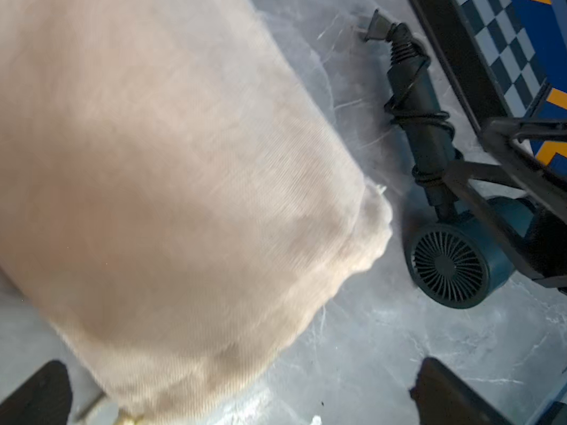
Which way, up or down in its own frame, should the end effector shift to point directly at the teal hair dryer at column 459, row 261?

down

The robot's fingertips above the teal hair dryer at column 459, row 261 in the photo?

no

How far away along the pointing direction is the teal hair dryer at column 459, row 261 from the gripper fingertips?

6.4 inches

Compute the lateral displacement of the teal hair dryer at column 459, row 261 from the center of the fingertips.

right 6.7 inches

